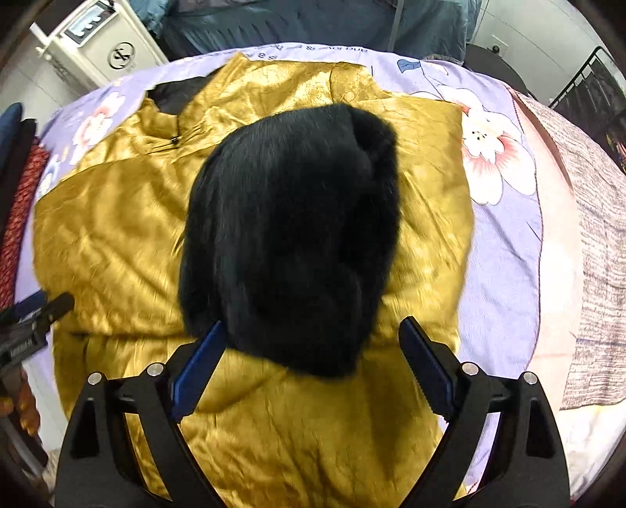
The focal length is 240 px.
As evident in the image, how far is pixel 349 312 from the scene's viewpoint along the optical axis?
0.398 feet

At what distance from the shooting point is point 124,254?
6.23 inches

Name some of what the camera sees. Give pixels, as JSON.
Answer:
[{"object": "grey knit cloth", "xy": [587, 250]}]

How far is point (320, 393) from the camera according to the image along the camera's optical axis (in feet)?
0.50

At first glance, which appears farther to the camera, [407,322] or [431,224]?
[431,224]

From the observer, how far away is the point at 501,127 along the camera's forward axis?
0.17 m

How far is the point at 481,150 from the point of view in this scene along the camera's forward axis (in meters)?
0.17

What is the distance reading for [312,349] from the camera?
0.414 ft

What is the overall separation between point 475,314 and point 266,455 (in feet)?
0.66

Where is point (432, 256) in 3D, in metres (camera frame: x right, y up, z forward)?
(0.076, -0.002, 0.138)

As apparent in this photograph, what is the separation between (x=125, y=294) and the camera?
6.18 inches

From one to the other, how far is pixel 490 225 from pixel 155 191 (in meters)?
0.29

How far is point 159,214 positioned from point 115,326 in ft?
0.38

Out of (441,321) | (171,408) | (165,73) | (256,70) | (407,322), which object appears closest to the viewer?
(171,408)

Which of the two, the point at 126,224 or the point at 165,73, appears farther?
the point at 165,73

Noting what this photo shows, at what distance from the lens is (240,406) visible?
16.1 cm

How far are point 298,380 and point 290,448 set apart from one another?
0.06 m

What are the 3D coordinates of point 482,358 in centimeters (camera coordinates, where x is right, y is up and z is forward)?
(14.0, -8.6, 14.7)
